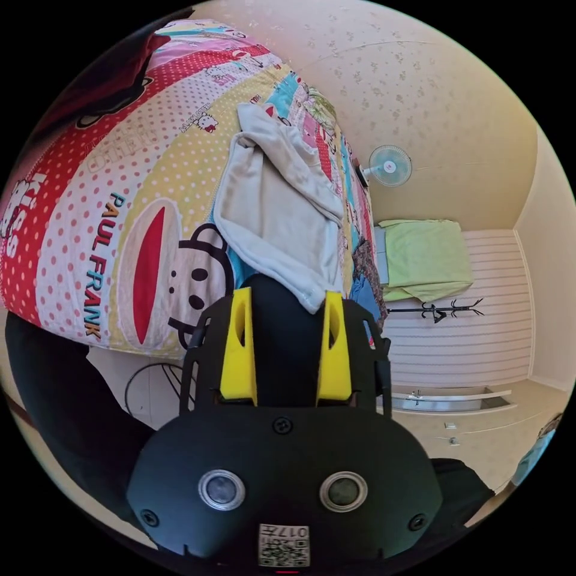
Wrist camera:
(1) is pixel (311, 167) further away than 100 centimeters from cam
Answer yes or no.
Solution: No.
